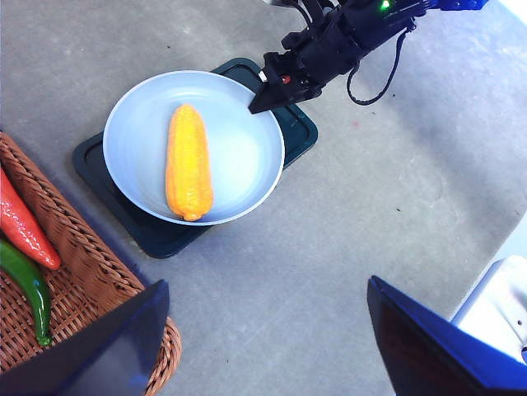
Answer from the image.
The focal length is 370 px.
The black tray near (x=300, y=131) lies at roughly 19.9 inches from the camera.
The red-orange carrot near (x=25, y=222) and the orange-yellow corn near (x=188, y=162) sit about 6.2 inches from each other.
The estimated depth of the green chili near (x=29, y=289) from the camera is 13.0 inches.
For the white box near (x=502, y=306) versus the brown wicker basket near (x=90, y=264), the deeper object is the white box.
